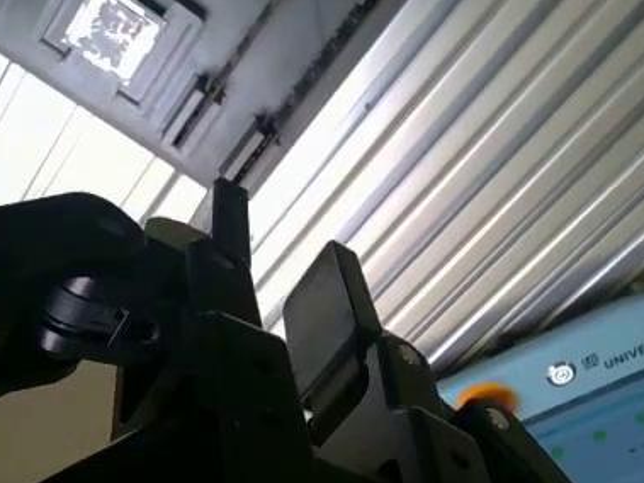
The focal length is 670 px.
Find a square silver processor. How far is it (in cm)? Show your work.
Location: (111, 31)
Endpoints: (79, 8), (149, 54)
Apparent span = sqrt((149 - 79)**2 + (54 - 8)**2) = 84 px
Real span ~ 3.8 cm
Depth = focal length * real span / apparent span = 670 * 3.8 / 84 = 30.3 cm
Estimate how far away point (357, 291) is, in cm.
13.8
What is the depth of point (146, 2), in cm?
32.1
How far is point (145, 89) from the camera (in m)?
0.33
